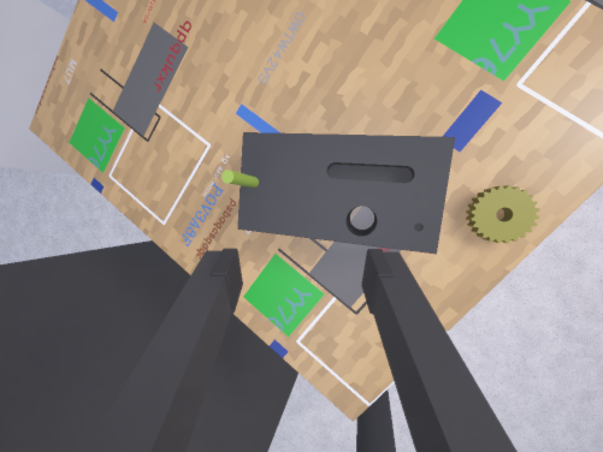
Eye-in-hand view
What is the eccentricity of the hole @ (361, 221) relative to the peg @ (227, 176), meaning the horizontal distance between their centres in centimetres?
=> 10.5
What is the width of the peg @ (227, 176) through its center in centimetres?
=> 1.0
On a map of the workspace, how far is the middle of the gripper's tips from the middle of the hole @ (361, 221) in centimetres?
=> 3.2
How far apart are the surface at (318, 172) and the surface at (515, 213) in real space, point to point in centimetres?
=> 18.3
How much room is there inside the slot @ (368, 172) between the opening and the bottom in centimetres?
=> 1.1
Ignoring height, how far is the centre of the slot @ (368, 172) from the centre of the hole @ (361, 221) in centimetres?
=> 4.1
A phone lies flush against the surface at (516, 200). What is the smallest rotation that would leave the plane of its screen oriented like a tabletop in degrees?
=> 0
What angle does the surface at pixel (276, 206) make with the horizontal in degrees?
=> 0
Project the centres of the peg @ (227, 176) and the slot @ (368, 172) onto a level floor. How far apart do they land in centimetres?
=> 10.4
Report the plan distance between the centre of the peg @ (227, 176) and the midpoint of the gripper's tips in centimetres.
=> 8.9
